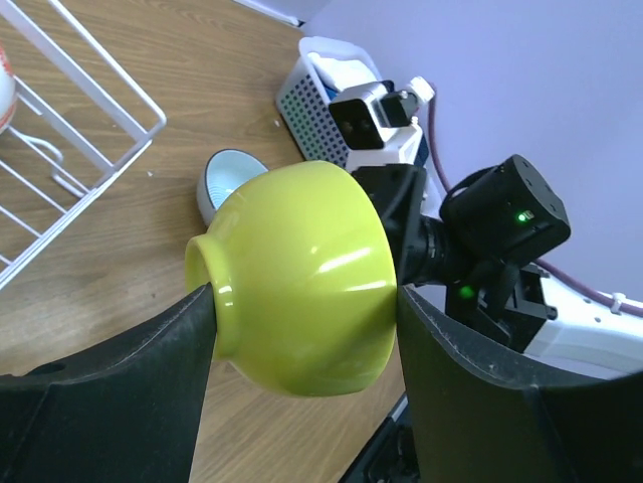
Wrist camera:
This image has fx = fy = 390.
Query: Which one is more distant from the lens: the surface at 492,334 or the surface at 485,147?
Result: the surface at 485,147
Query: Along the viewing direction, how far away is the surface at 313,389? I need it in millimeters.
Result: 150 millimetres
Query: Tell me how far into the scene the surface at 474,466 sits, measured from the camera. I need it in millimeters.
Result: 72 millimetres
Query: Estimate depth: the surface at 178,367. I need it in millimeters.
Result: 104 millimetres
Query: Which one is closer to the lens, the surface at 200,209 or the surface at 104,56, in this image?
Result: the surface at 104,56
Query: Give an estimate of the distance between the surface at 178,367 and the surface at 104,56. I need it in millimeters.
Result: 238 millimetres
